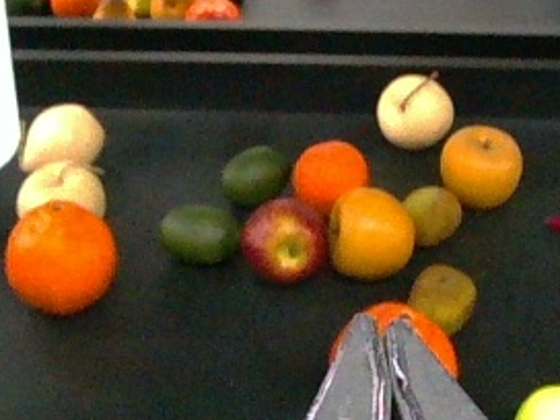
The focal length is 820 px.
Looking through the camera, the large orange at (58,256) is about 70.8 centimeters away.
Looking through the camera, the spot at pixel (377,377) is about 8.6 centimeters away.
Looking through the camera, the spot at pixel (552,200) is about 88.2 centimeters away.
